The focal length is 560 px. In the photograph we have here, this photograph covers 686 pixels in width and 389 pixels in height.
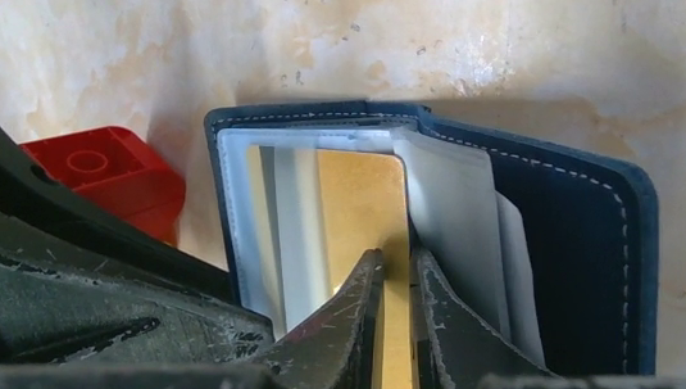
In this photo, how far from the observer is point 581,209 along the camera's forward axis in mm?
108

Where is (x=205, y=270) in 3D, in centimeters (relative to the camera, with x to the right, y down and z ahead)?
(-4.3, 2.4, 18.6)

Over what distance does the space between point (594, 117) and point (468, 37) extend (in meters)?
0.035

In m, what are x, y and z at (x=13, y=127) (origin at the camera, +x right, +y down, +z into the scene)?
(-0.194, -0.040, 0.354)

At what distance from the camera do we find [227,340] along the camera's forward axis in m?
0.173

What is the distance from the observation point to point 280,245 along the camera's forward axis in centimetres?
17.1

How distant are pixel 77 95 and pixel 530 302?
245 millimetres

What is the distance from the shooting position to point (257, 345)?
6.95 inches

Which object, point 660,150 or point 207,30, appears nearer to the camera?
point 660,150

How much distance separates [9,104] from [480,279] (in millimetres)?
323

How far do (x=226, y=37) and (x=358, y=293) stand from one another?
0.376 ft

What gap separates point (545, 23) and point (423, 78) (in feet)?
0.115

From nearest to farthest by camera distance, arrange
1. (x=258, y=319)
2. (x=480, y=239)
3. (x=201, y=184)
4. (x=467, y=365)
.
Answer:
(x=467, y=365), (x=480, y=239), (x=258, y=319), (x=201, y=184)

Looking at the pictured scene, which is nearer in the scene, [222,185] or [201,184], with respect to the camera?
[222,185]

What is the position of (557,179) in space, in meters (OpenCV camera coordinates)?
(0.045, -0.003, 0.111)

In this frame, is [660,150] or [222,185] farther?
[222,185]

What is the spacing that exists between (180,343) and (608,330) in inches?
4.69

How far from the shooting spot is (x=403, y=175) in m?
0.137

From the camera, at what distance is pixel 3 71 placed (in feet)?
1.112

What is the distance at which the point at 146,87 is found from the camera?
0.235m

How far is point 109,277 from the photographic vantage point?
0.155 meters

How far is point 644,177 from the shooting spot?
0.346 ft

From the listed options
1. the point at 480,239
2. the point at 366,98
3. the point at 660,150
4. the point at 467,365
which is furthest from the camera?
the point at 366,98
